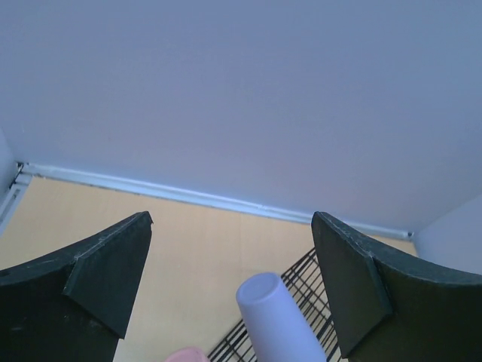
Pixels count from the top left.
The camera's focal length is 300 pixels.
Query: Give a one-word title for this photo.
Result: Gripper
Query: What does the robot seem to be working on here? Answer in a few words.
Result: Handling items at a rack
Query: need to line the fingers up with the lavender cup at (275, 317), which way, left or right?
Result: right
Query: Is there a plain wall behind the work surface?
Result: Yes, a plain wall is behind the work surface.
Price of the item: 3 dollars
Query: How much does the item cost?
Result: The item costs 3 dollars.
